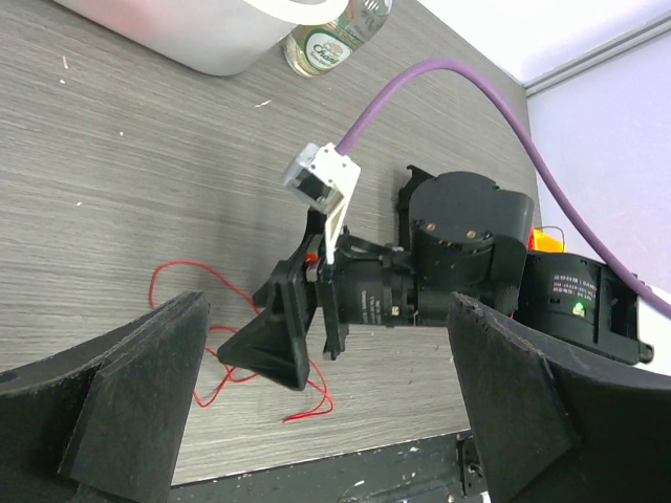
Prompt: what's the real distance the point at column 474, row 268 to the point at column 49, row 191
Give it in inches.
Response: It comes to 12.2 in.

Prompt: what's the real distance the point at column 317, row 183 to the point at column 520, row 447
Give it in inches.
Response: It comes to 7.8 in.

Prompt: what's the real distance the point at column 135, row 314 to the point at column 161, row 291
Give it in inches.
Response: It comes to 1.1 in.

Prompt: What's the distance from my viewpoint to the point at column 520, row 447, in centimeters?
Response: 9.3 cm, roughly.

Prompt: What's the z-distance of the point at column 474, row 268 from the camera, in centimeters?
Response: The point at column 474, row 268 sits about 24.1 cm away.

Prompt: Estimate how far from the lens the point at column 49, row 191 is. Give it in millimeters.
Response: Around 308 mm.

